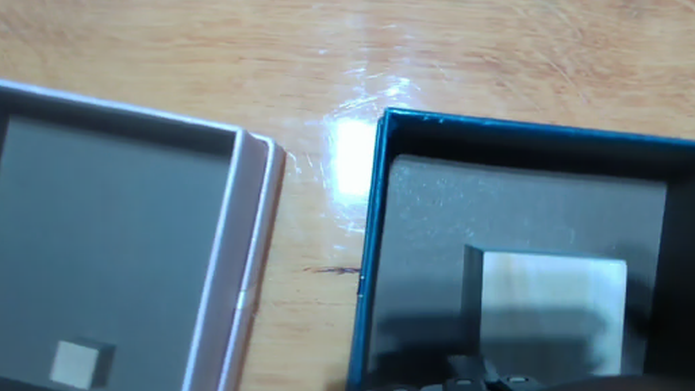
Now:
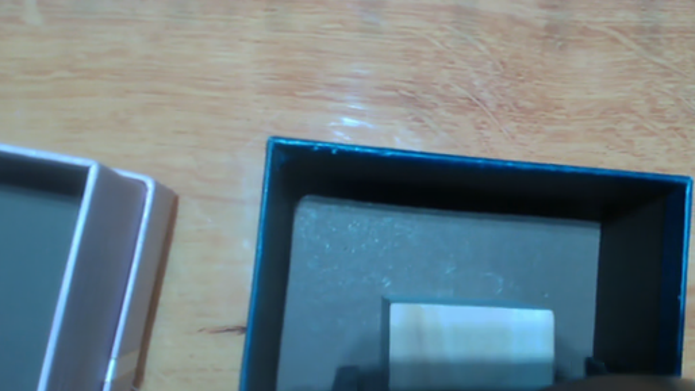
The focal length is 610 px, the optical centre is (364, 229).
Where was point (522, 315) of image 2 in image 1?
[599, 265]
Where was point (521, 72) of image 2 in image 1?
[598, 40]
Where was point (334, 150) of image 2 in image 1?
[441, 120]
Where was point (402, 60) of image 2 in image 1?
[487, 28]
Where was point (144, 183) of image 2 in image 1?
[266, 143]
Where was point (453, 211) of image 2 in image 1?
[531, 170]
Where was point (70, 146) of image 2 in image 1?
[194, 107]
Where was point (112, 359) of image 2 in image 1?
[242, 291]
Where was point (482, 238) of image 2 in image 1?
[556, 195]
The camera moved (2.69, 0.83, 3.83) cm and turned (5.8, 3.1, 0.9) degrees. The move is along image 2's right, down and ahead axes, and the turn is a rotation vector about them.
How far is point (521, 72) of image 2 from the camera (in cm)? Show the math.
In image 1: (598, 40)
Lens distortion: small
Without the rotation = (598, 40) rotated by (-5.8, -3.1, -0.9) degrees = (553, 105)
Shift in y = 105 - 72 = 33 px
Pixels from centre = 105 - 229 = -124 px
Depth = (focal length * move down - pixels from centre * move ahead) / shift = (610 * 0.83 - (-124) * 3.83) / 33 = (506.3 - (-474.92)) / 33 = 981.22 / 33 = 29.7 cm
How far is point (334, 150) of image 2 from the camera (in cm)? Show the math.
In image 1: (441, 120)
Lens distortion: small
Without the rotation = (441, 120) rotated by (-5.8, -3.1, -0.9) degrees = (406, 182)
Shift in x = 406 - 334 = 72 px
Pixels from centre = 406 - 364 = 42 px
Depth = (focal length * move right - pixels from centre * move ahead) / shift = (610 * 2.69 - 42 * 3.83) / 72 = (1640.9 - 160.86) / 72 = 1480.04 / 72 = 20.6 cm
